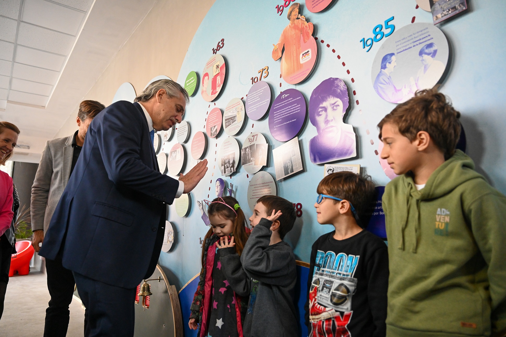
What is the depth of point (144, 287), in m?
2.113
